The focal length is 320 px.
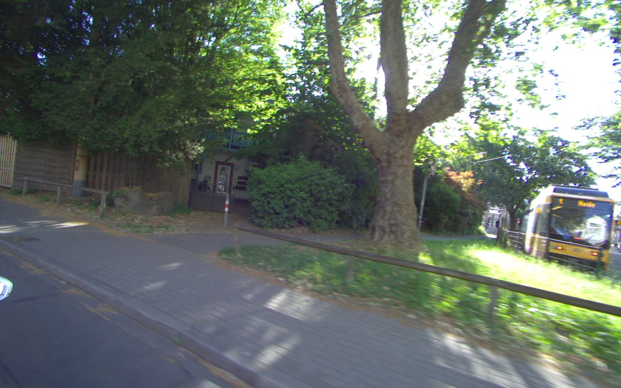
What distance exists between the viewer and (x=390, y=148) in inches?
375

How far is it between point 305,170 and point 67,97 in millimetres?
6673

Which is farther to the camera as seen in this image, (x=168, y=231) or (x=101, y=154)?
(x=101, y=154)

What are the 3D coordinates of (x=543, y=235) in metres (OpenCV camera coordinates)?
(9.41, 1.28, 12.98)

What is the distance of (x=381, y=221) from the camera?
31.9 feet

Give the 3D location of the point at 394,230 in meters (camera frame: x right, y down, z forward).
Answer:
(2.48, 0.79, 9.57)

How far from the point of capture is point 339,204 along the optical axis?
12.4 metres

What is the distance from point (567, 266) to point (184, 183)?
45.0 ft

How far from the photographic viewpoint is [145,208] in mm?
9649

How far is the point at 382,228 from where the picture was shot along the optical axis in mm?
9722

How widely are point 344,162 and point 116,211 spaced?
29.6ft

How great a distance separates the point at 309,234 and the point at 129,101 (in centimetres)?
646

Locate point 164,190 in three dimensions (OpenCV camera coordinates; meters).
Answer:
(-4.75, -0.36, 10.28)

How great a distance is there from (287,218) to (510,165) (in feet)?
104

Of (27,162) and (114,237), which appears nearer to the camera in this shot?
(114,237)

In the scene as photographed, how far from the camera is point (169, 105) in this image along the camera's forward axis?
7.95 meters

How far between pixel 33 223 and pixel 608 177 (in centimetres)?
3028

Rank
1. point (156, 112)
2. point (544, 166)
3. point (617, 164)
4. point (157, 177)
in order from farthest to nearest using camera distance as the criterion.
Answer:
point (544, 166)
point (617, 164)
point (157, 177)
point (156, 112)

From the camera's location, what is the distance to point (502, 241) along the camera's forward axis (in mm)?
17228

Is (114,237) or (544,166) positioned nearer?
(114,237)

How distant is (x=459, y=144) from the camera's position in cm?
1220

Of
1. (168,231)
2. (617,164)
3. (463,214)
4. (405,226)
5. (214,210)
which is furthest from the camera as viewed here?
(463,214)

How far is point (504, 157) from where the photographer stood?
122 ft
